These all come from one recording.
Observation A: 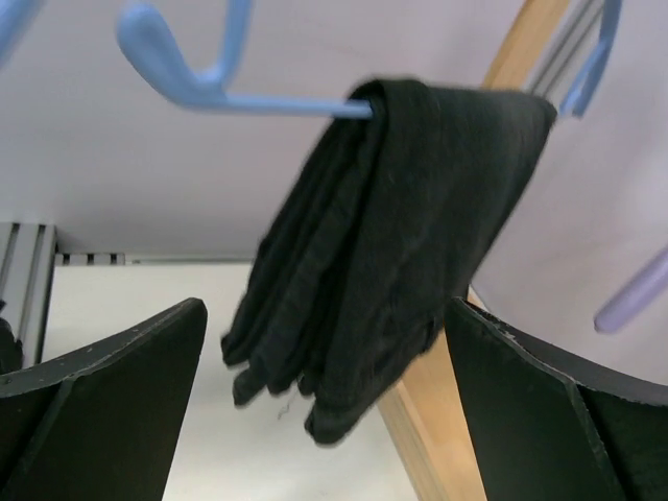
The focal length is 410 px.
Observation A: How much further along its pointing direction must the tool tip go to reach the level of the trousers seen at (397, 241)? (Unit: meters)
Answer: 0.050
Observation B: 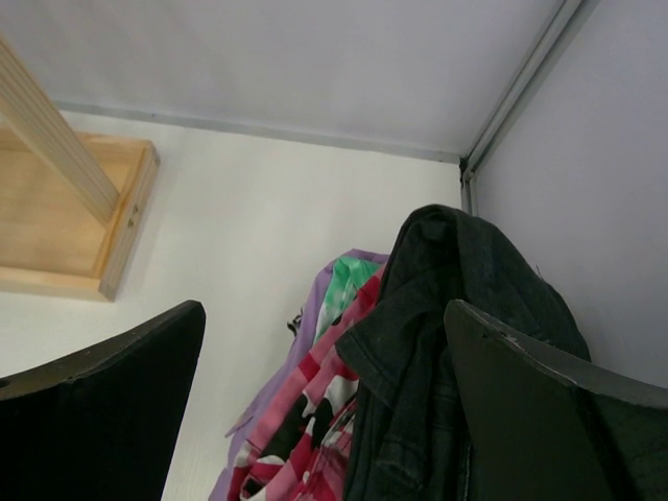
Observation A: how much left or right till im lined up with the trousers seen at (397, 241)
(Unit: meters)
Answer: right by 0.034
